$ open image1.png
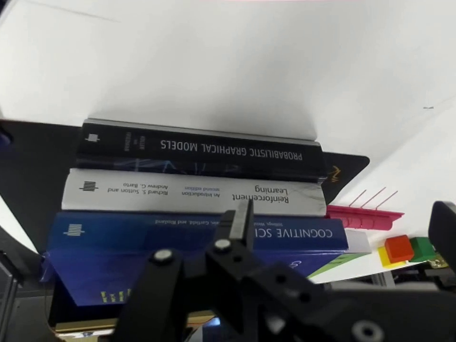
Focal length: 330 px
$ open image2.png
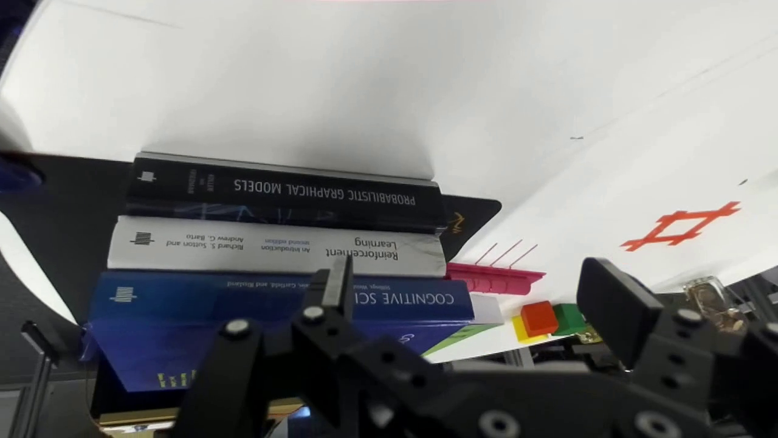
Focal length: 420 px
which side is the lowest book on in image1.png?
left

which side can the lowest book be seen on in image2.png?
left

